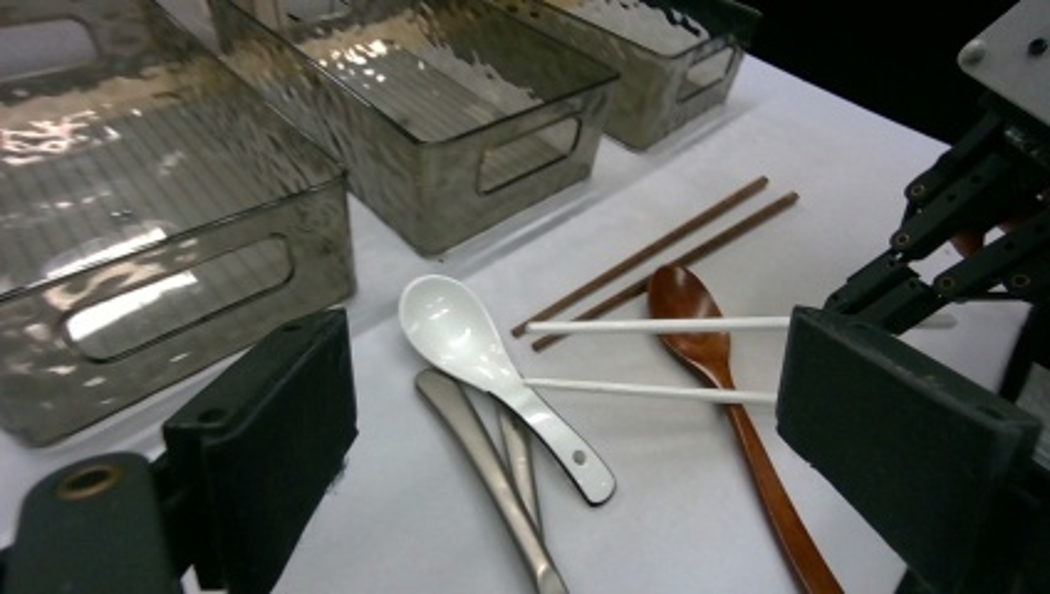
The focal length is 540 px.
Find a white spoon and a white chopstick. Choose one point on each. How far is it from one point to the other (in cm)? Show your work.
White spoon: pixel (446, 322), depth ≈ 26.6 cm
White chopstick: pixel (726, 397), depth ≈ 25.3 cm
Offset in the image plane ≈ 13.8 cm
Depth offset = 26.6 − 25.3 = 1.3 cm
Distance = √(offset in the image plane² + depth offset²) = √(13.8² + 1.3²) = 13.9 cm
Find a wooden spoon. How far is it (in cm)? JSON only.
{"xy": [679, 295], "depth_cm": 29.1}
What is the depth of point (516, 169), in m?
0.376
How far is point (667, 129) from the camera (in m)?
0.426
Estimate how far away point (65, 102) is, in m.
0.359
